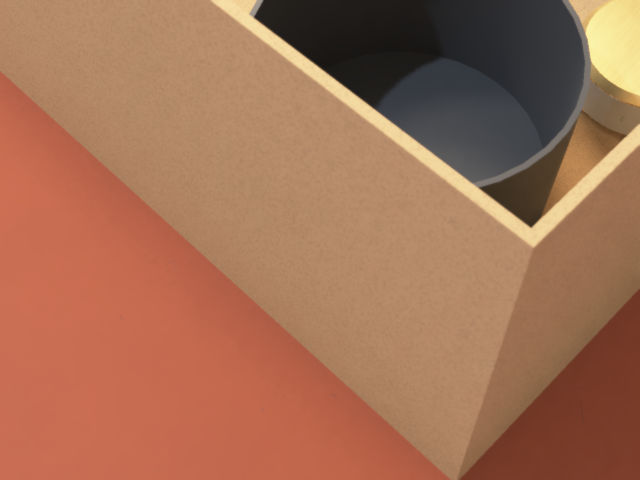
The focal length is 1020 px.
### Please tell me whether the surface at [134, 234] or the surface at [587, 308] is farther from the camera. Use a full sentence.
Checking the surface at [134, 234] against the surface at [587, 308], the farther from the camera turns out to be the surface at [134, 234].

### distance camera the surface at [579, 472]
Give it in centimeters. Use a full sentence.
The camera sees the surface at [579, 472] at a depth of 48.8 cm.

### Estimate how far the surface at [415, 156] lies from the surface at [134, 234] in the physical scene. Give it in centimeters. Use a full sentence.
Measured point to point, the surface at [134, 234] and the surface at [415, 156] are 27.9 cm apart.

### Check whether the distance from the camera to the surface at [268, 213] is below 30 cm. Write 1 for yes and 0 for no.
0

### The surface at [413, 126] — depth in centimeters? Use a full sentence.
Seen from the camera, the surface at [413, 126] lies at a depth of 58.6 cm.

